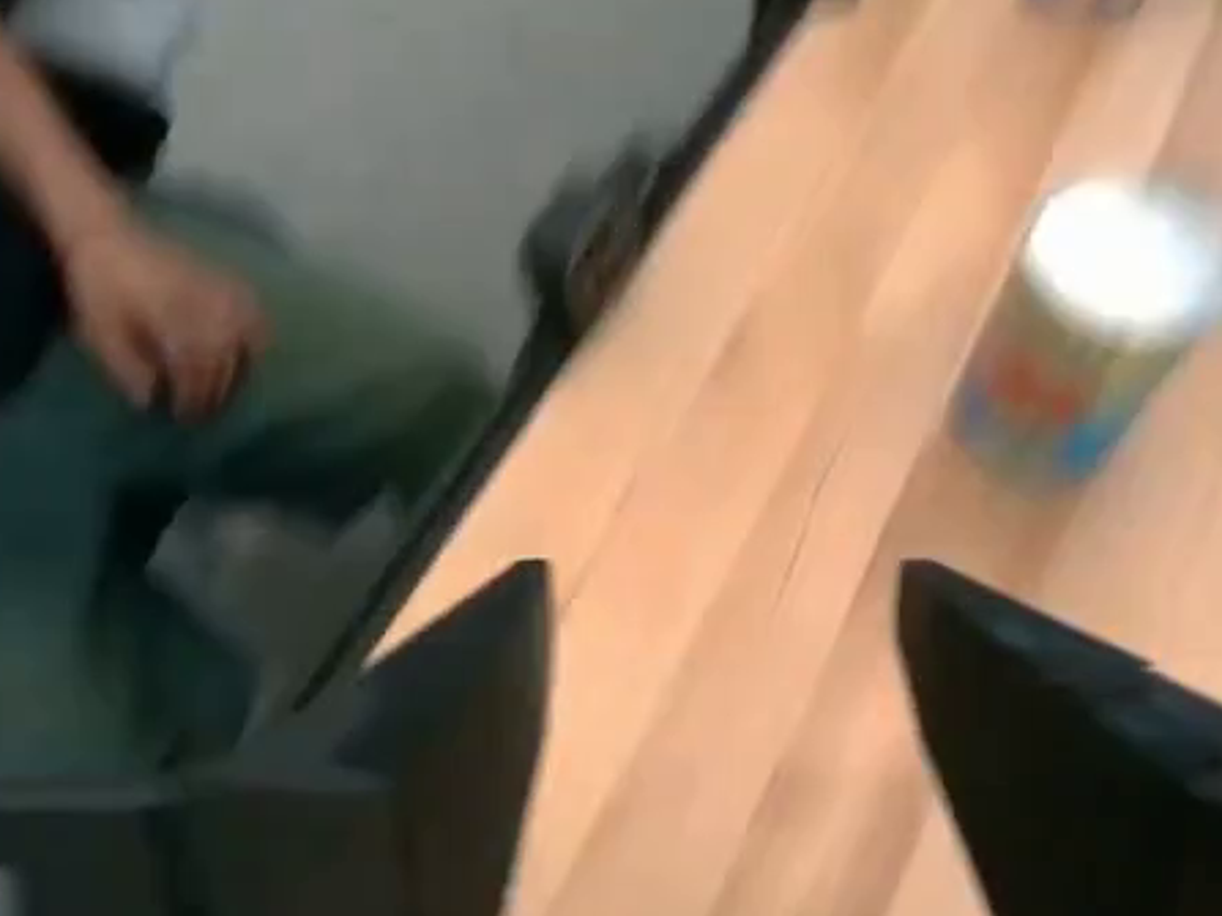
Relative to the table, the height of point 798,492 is 0.000 meters.
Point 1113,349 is 0.082 meters above the table.
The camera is 0.320 meters above the table.
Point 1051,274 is 0.094 meters above the table.
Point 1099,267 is 0.094 meters above the table.
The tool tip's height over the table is 0.215 meters.
